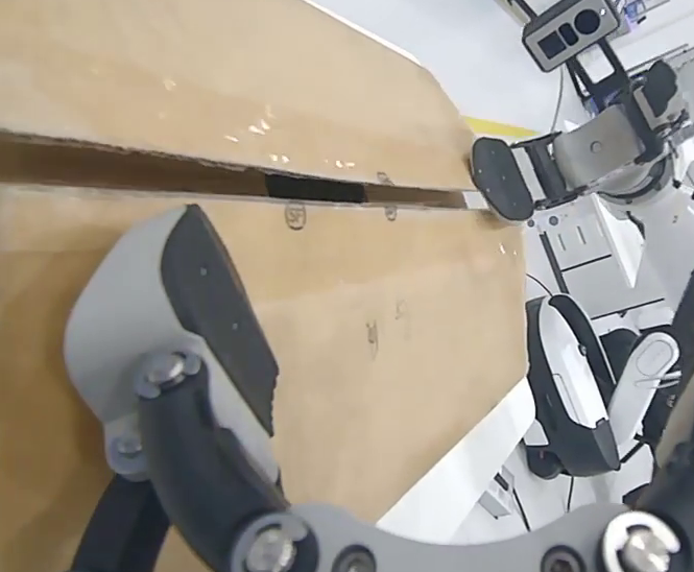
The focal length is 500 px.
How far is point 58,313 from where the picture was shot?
10.7 centimetres

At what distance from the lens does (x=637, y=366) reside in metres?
1.793

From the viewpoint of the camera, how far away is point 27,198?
0.344 ft

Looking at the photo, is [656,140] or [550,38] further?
[550,38]

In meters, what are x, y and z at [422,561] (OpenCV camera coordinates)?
(0.009, 0.035, 0.066)

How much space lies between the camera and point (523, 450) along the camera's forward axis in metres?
2.028

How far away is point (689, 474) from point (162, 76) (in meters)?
0.156

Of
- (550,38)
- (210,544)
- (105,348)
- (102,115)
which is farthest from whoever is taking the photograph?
(550,38)

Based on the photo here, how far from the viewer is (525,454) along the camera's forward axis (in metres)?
2.008

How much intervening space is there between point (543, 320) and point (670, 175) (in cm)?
167.9

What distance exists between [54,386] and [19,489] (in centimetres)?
1.7

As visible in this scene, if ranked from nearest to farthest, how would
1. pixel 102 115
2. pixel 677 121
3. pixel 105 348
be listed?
1. pixel 105 348
2. pixel 102 115
3. pixel 677 121

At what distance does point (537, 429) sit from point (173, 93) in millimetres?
2083

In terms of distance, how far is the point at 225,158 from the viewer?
0.151 meters

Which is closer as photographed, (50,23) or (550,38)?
(50,23)

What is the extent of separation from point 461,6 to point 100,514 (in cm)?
368.5

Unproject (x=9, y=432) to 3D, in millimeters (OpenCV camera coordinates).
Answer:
(-57, 25, 99)

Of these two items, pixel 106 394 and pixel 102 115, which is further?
pixel 102 115

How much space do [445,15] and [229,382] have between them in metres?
3.278

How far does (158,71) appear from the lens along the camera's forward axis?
14.7 centimetres

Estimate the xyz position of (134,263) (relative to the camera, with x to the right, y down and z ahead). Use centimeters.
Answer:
(-3.7, -0.4, 9.6)

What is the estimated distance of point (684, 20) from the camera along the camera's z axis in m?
4.199

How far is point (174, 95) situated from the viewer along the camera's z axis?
0.147 meters
